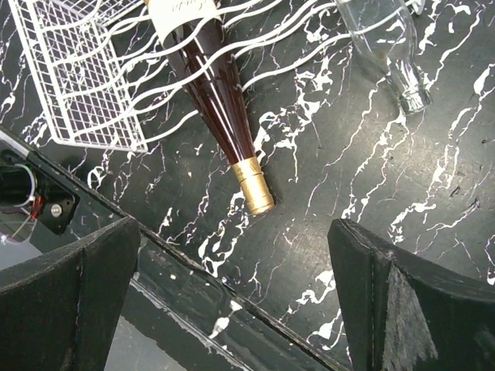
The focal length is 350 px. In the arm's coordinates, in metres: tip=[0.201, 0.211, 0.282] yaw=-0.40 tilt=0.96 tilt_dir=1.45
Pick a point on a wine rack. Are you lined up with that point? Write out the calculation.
Wine rack: pixel (55, 18)
Where the gripper would land if lowered vertically: (327, 207)
Offset right in the picture ≈ -0.302 m
Offset up in the picture ≈ 0.225 m
Picture right, in the arm's axes = (cos(yaw), sin(yaw)) = (cos(-0.40), sin(-0.40)) = (0.921, -0.389)
Picture up, in the arm's axes = (-sin(yaw), cos(yaw)) = (0.389, 0.921)
Move = offset right · picture right + offset up · picture up = -0.302 · (0.921, -0.389) + 0.225 · (0.389, 0.921) = (-0.191, 0.325) m
New position = tip + move = (0.201, 0.211) + (-0.191, 0.325) = (0.010, 0.536) m
Length of the move = √((-0.191)² + 0.325²) = 0.377 m
Lined up (within 0.02 m)? 0.377 ≥ 0.02, so no
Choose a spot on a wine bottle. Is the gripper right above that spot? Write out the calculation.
Wine bottle: pixel (179, 4)
Where the gripper would land if lowered vertically: (327, 207)
Offset right in the picture ≈ -0.140 m
Offset up in the picture ≈ 0.218 m
Picture right, in the arm's axes = (cos(yaw), sin(yaw)) = (cos(-0.40), sin(-0.40)) = (0.921, -0.389)
Picture up, in the arm's axes = (-sin(yaw), cos(yaw)) = (0.389, 0.921)
Move = offset right · picture right + offset up · picture up = -0.140 · (0.921, -0.389) + 0.218 · (0.389, 0.921) = (-0.044, 0.255) m
New position = tip + move = (0.201, 0.211) + (-0.044, 0.255) = (0.157, 0.466) m
Length of the move = √((-0.044)² + 0.255²) = 0.259 m
Lined up (within 0.02 m)? 0.259 ≥ 0.02, so no
